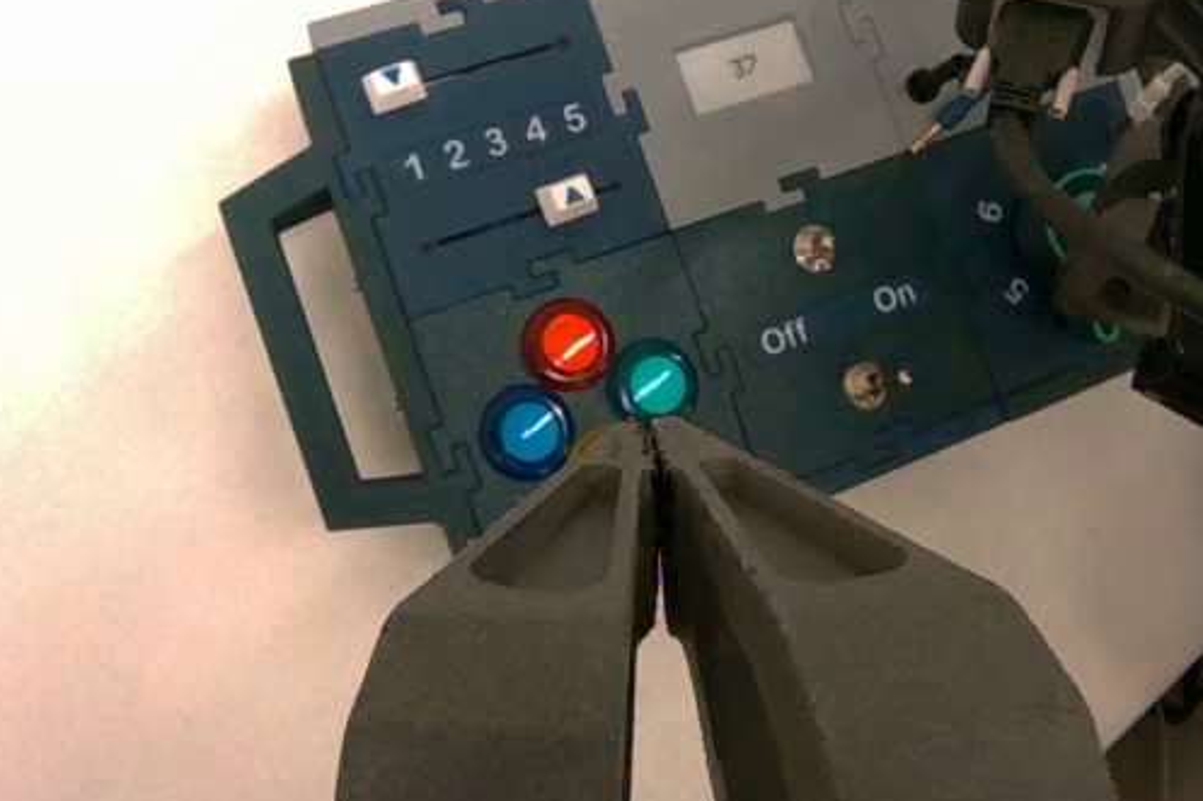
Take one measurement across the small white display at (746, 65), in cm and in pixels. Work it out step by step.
Physical size: about 4.9 cm
Edge pixels: (686, 84), (802, 49)
Apparent size = sqrt((802 - 686)^2 + (84 - 49)^2) = 121 px
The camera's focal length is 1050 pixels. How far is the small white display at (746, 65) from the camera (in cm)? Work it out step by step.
Depth = focal length * physical size / apparent size = 1050 * 4.9 / 121 = 42.5 cm
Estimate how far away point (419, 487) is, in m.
0.374
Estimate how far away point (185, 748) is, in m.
0.398
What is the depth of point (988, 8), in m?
0.262
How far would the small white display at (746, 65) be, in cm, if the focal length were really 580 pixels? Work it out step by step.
Depth = focal length * physical size / apparent size = 580 * 4.9 / 121 = 23.5 cm
